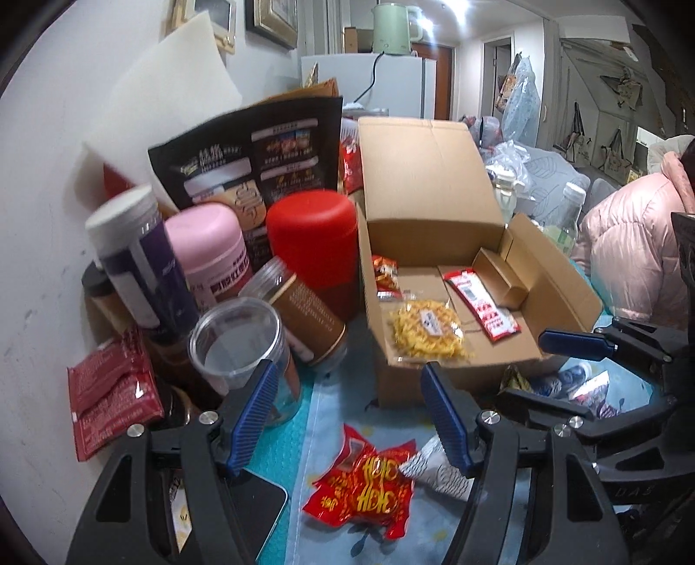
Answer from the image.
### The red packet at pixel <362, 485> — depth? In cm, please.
~18cm

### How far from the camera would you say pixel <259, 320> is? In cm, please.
~21cm

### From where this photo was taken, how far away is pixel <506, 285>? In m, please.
~0.32m

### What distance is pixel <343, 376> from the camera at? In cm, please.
~29cm

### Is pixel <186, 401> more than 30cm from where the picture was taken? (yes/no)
No

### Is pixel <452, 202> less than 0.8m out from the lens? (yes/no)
Yes

